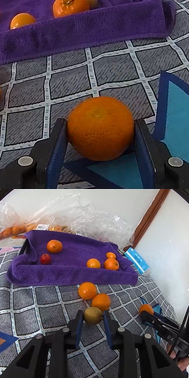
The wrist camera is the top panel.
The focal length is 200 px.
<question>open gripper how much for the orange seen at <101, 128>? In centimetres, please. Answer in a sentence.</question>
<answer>To grasp the orange seen at <101, 128>, the gripper must open about 3.7 centimeters.</answer>
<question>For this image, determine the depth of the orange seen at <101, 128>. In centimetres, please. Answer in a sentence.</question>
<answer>Looking through the camera, the orange seen at <101, 128> is about 10.0 centimeters away.</answer>
